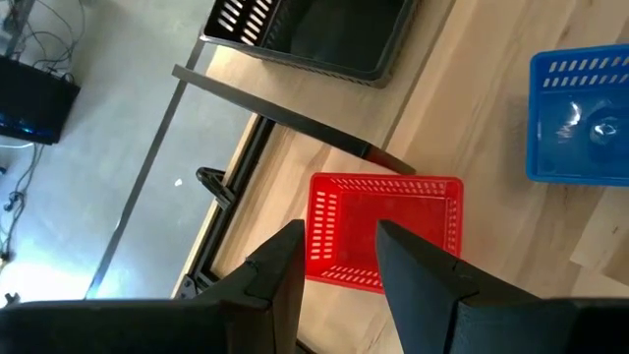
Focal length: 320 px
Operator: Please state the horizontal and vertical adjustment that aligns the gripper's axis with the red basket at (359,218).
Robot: 39 mm right, 117 mm down
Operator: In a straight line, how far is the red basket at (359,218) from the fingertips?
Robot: 273 mm
